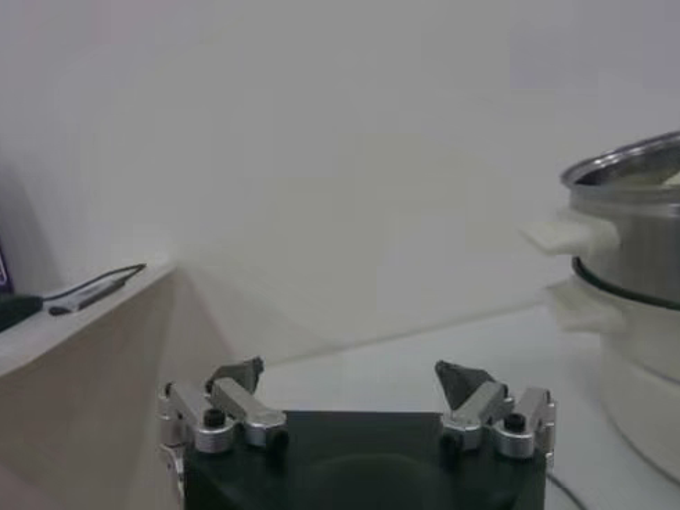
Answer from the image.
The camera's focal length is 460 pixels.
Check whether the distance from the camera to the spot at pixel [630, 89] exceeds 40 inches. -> no
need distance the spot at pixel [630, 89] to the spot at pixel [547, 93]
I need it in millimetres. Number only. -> 105
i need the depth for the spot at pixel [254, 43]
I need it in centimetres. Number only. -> 63.0
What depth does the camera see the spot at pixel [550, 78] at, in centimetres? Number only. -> 60.5
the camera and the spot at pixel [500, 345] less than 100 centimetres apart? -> yes
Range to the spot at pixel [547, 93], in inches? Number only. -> 24.0
